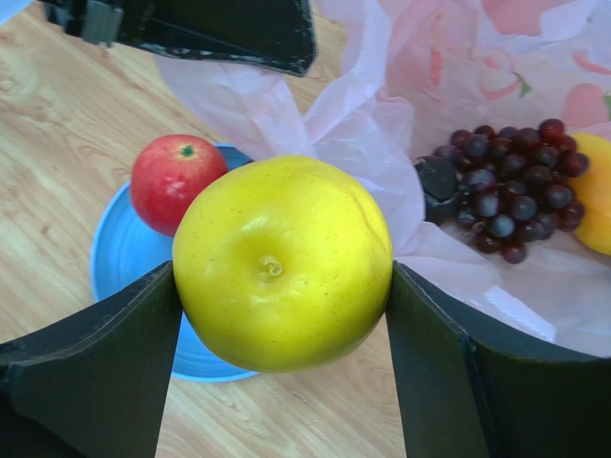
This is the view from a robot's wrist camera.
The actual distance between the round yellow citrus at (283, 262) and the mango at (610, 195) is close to 354 millimetres.
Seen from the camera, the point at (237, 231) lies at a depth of 114 millimetres.
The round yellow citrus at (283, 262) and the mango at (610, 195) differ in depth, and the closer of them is the round yellow citrus.
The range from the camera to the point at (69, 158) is 373 millimetres.
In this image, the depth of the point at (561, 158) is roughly 352 millimetres.
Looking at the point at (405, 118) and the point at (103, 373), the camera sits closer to the point at (103, 373).
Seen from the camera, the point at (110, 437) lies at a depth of 86 millimetres.
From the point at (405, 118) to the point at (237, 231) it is 245 millimetres.
